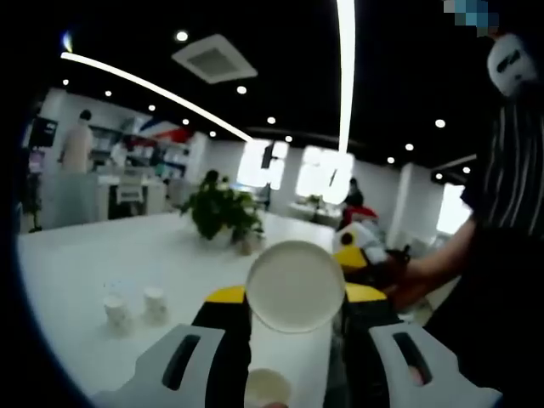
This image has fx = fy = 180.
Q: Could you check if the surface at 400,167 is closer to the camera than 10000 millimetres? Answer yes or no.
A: yes
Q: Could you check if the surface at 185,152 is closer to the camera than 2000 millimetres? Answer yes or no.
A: no
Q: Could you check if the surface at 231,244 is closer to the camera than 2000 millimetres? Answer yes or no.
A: yes
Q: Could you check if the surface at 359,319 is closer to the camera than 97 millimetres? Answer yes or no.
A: yes
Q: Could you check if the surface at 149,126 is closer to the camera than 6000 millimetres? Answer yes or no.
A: yes
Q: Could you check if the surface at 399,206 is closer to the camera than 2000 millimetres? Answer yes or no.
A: no
